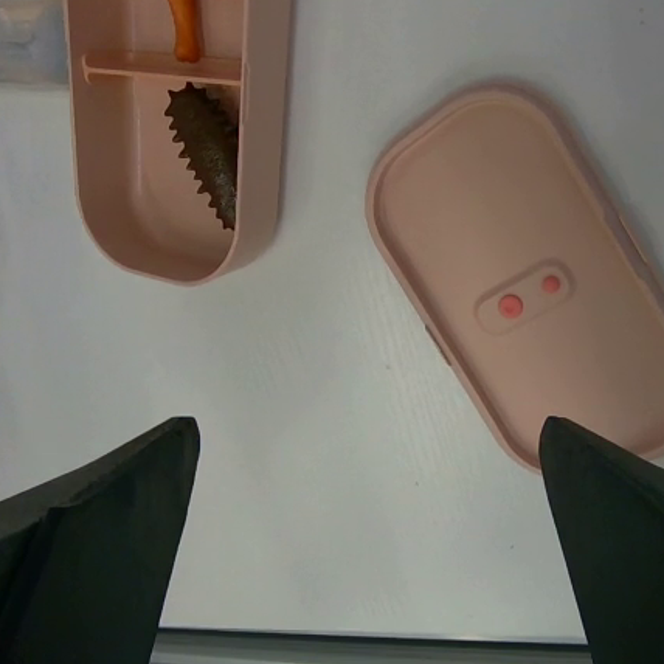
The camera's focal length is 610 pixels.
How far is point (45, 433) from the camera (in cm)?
45.4
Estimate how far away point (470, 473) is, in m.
0.32
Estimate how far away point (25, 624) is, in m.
0.08
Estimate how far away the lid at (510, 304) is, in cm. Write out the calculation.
Real size ~ 9.8 cm
Edge pixels: (440, 347), (627, 233)
Apparent size = sqrt((627 - 440)**2 + (347 - 233)**2) = 219 px
Depth = focal length * real size / apparent size = 610 * 9.8 / 219 = 27.3 cm
